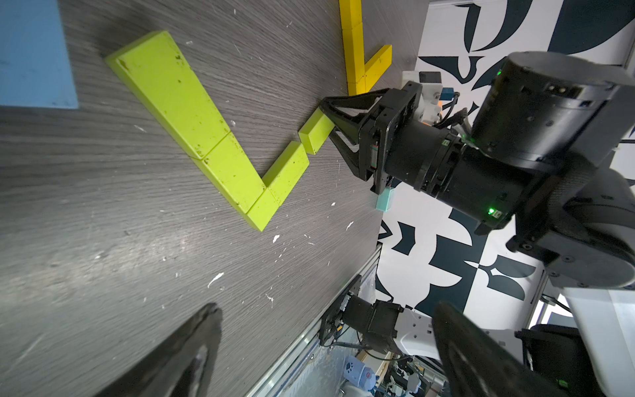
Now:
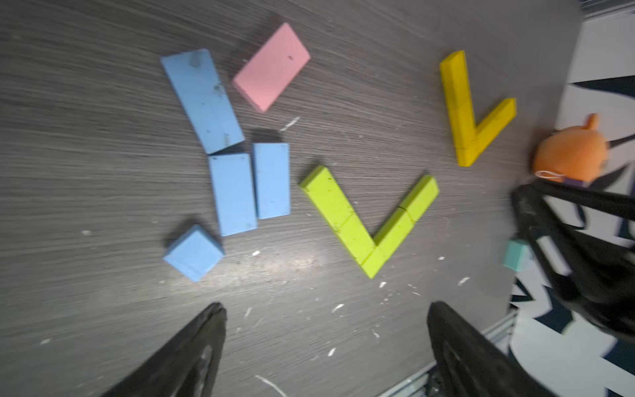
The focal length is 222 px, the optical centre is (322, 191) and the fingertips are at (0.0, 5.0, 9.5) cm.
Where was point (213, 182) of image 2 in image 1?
out of view
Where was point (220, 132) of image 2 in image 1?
out of view
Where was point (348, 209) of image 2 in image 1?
[221, 126]
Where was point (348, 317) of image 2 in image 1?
[233, 288]
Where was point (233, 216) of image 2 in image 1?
out of view
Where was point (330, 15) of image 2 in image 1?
out of view
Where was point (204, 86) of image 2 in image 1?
out of view
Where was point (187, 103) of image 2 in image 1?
out of view
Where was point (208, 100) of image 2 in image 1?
out of view
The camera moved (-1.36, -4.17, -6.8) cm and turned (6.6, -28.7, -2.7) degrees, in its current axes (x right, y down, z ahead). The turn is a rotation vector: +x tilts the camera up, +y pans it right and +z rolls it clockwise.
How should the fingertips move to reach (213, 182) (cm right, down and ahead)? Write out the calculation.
Match in image 1: out of view, so can't triangulate
Depth by eye ≈ 16.9 cm
Right of the camera = (x - centre x) × depth / focal length = (213 - 322) × 16.9 / 222 = -8.3 cm
Down from the camera = (y - centre y) × depth / focal length = (182 - 191) × 16.9 / 222 = -0.7 cm
Offset = (right, down, depth) - fingertips = (-8.3, -0.7, 16.9) - (0.0, 5.0, 9.5) = (-8.3, -5.7, 7.4) cm
Between the fingers? no
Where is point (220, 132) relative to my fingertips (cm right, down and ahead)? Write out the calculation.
Match in image 1: out of view, so can't triangulate
Depth by eye ≈ 16.3 cm
Right of the camera ≈ -7.6 cm
Down from the camera ≈ -4.1 cm
Offset = (right, down, depth) - fingertips = (-7.6, -4.1, 16.3) - (0.0, 5.0, 9.5) = (-7.6, -9.1, 6.8) cm
Between the fingers? no
